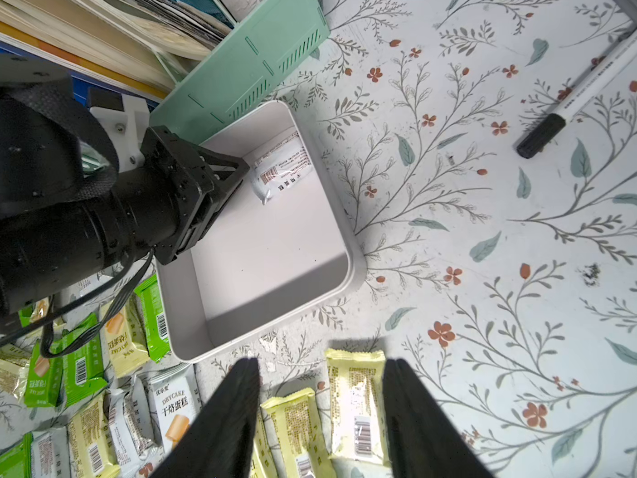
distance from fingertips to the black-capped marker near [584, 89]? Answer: 30.2 cm.
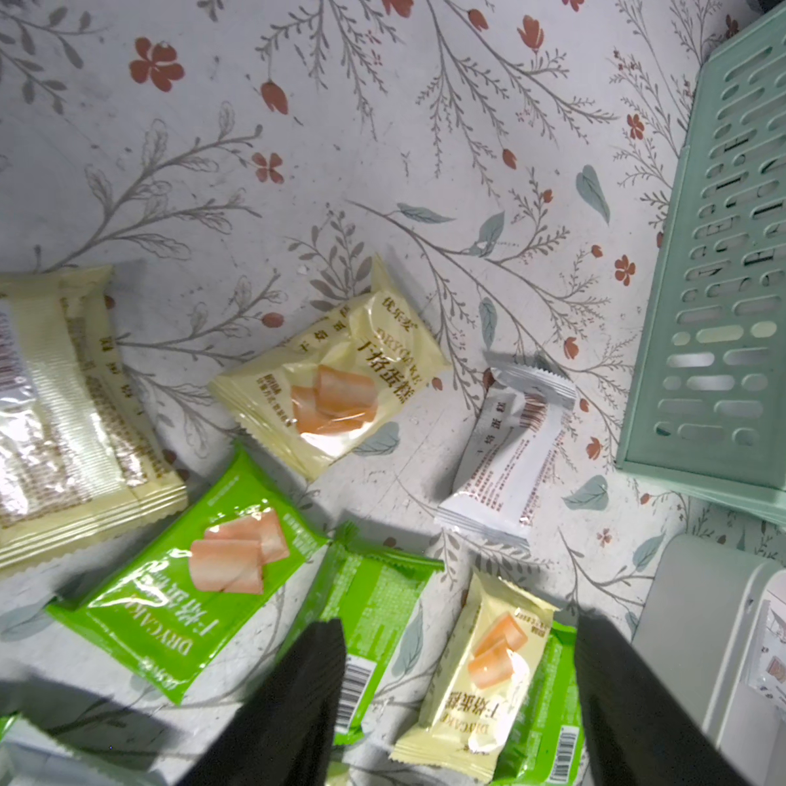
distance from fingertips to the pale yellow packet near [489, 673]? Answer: 12.8 cm.
